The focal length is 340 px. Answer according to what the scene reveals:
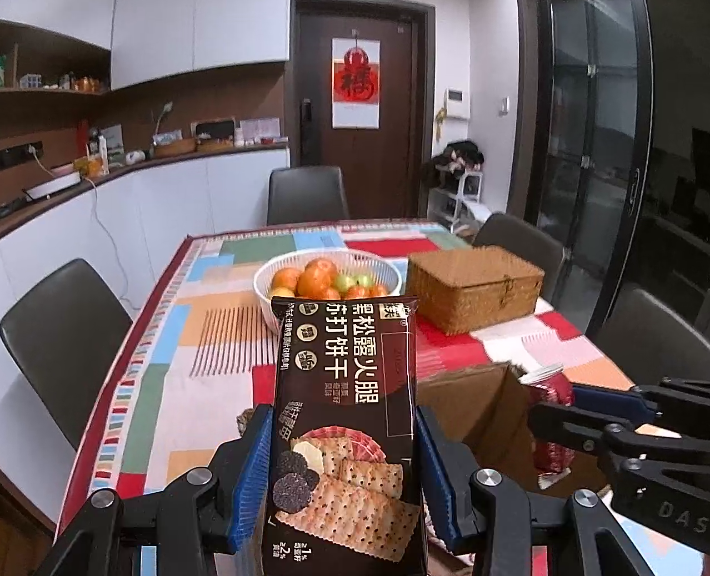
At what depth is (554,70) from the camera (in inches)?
52.91

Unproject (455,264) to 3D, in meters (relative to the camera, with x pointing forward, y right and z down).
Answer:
(0.602, 0.182, -0.044)

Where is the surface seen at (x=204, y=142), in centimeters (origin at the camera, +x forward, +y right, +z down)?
(169.4, -84.2, -85.3)

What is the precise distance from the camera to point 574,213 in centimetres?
147.0

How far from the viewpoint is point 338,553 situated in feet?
0.248

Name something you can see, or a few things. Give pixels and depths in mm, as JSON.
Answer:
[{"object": "dark cracker packet", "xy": [348, 438], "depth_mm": 97}]

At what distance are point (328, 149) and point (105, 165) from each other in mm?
1431

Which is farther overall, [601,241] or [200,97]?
[200,97]

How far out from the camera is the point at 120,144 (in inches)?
64.62

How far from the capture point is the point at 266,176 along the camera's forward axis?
5.783 feet

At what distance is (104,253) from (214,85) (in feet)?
3.918

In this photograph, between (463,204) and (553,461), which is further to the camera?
(463,204)

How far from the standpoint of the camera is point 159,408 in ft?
1.249

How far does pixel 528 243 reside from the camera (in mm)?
823

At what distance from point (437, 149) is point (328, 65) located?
3.098ft

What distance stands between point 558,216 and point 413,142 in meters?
1.149

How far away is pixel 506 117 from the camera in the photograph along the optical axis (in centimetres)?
172.1
